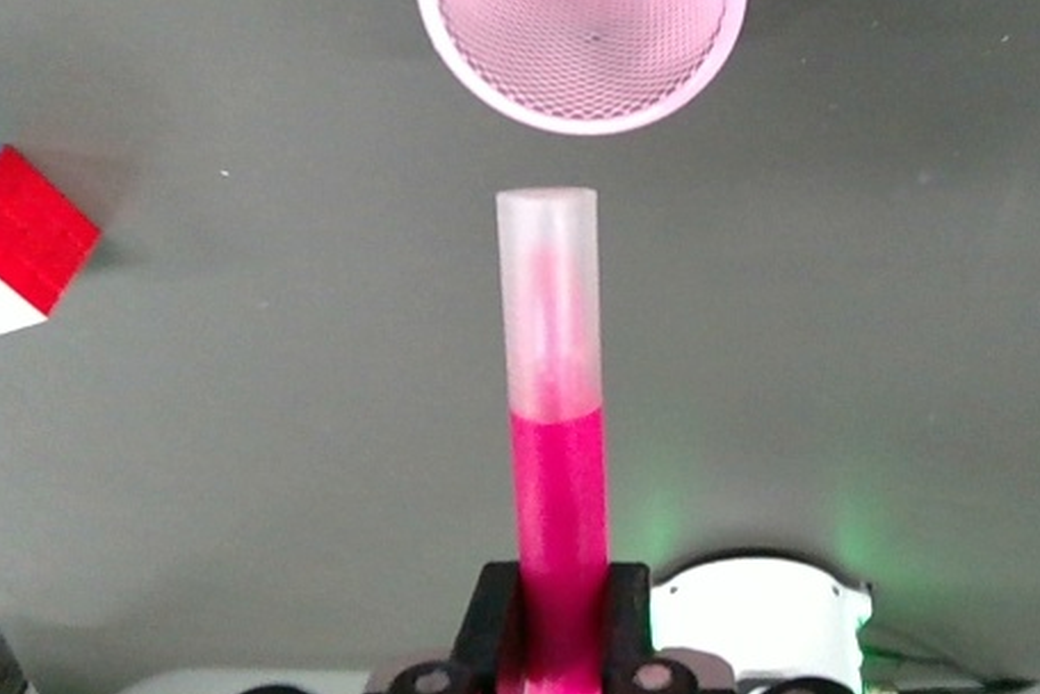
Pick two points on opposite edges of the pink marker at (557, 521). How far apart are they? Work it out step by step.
Real span: about 1.4 cm
Edge pixels: (519, 524), (605, 519)
Span in the image = sqrt((605 - 519)^2 + (524 - 519)^2) = 86 px
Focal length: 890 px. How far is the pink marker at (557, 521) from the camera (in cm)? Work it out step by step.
Depth = focal length * real span / span in the image = 890 * 1.4 / 86 = 14.5 cm
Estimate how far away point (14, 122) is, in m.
0.394
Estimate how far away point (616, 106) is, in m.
0.272
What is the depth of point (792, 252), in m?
0.438
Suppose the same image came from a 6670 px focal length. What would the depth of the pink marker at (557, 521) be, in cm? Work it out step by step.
Depth = focal length * real span / span in the image = 6670 * 1.4 / 86 = 108.6 cm
